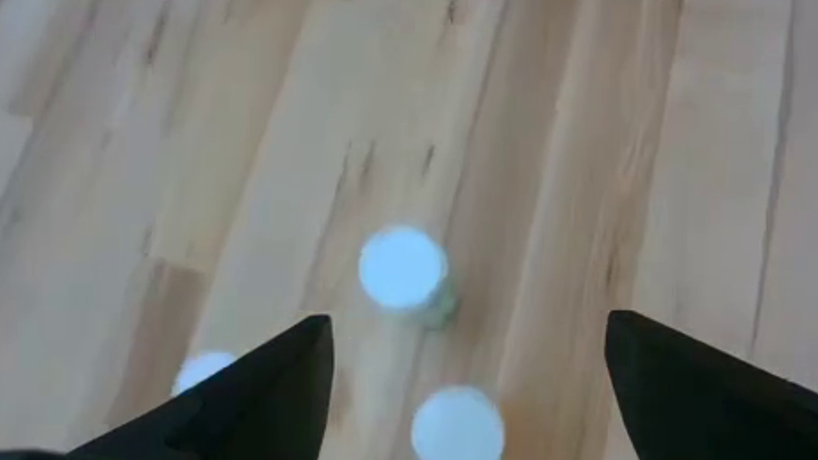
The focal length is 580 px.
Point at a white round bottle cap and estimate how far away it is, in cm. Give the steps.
Location: (457, 421)
Edges: (412, 435), (503, 435)
Size in the image = 503 - 412 = 91 px
Real size ≈ 2.6 cm
Distance from the camera = focal length * real size / size in the image = 580 * 2.6 / 91 = 16.6 cm
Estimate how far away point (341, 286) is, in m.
0.25
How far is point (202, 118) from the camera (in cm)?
28.6
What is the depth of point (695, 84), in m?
0.24
